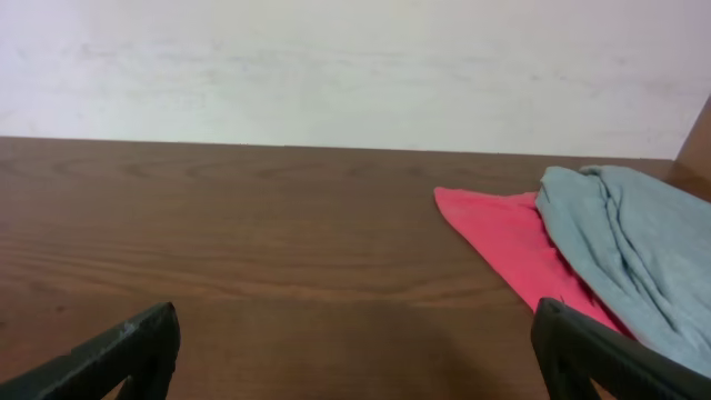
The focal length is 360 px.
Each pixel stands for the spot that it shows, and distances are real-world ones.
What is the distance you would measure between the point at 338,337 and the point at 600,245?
0.270 metres

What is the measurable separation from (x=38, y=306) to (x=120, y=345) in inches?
12.84

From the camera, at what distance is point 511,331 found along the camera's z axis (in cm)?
29.9

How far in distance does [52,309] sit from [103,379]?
318mm

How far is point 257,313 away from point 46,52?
1.837ft

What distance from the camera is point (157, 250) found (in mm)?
371

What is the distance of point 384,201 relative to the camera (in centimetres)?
46.8

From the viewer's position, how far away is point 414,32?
1.705ft

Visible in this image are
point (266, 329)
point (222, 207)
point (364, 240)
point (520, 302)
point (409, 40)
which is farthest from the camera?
point (409, 40)

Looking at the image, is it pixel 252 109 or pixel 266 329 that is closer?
pixel 266 329

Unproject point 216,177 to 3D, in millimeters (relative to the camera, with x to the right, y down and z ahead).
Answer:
(-193, -30, 510)

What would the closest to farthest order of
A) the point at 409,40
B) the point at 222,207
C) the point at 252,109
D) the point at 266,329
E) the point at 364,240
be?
1. the point at 266,329
2. the point at 364,240
3. the point at 222,207
4. the point at 409,40
5. the point at 252,109

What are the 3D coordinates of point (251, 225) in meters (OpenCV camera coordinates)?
(-0.116, 0.031, 0.415)

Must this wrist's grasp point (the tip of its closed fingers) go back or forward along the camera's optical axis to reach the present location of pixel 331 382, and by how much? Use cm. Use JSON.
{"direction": "forward", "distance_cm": 16.1}

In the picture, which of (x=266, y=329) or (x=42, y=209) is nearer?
(x=266, y=329)

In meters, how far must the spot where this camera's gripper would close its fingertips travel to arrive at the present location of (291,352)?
0.203

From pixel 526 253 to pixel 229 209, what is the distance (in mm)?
340

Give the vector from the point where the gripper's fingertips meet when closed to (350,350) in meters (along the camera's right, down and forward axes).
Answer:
(-0.001, 0.083, 0.184)

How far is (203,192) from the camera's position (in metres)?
0.473

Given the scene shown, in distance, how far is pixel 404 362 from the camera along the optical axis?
271 millimetres

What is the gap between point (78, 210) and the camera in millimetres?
428

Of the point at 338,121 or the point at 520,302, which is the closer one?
the point at 520,302

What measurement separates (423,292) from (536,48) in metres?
0.417

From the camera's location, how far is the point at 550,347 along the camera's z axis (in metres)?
0.087

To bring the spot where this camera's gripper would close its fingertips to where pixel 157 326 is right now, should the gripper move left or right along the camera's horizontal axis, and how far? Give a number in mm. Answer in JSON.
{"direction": "left", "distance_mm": 47}

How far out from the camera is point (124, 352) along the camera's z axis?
0.074m

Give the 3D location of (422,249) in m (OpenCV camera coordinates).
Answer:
(0.076, 0.055, 0.387)
